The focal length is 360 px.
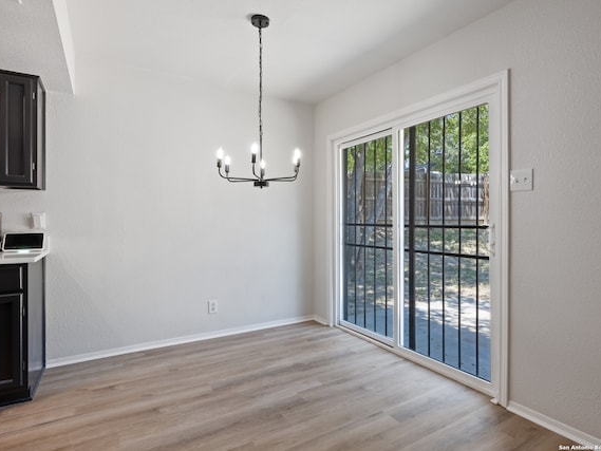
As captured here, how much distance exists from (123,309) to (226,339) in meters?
1.02

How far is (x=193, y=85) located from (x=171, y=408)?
2.93 m

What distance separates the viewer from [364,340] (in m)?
3.58

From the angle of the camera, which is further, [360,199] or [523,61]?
[360,199]

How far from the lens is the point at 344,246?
4.09 m

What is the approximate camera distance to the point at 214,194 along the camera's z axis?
3.77m

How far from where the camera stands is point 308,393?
8.26 ft

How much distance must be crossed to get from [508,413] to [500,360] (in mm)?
311

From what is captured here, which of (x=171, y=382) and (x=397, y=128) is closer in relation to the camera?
(x=171, y=382)

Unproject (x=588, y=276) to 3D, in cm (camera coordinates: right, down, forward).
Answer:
(158, 28, 192)

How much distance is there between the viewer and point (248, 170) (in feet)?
12.9

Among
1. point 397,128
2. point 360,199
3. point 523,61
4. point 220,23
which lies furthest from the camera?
point 360,199

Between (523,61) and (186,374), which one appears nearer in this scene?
(523,61)

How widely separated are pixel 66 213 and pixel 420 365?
327 centimetres

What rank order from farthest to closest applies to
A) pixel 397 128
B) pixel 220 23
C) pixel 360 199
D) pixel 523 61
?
pixel 360 199, pixel 397 128, pixel 220 23, pixel 523 61

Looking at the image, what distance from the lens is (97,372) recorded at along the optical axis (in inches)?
116

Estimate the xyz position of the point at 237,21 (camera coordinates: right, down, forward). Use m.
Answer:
(-0.45, -1.46, 2.58)

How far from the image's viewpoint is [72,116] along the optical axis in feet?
10.4

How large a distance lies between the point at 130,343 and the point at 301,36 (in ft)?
10.1

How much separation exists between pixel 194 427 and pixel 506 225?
2.31m

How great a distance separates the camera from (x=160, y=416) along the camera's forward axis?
7.44 feet

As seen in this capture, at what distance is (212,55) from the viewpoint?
310cm

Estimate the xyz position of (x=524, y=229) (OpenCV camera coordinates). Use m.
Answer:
(1.41, 0.03, 2.21)
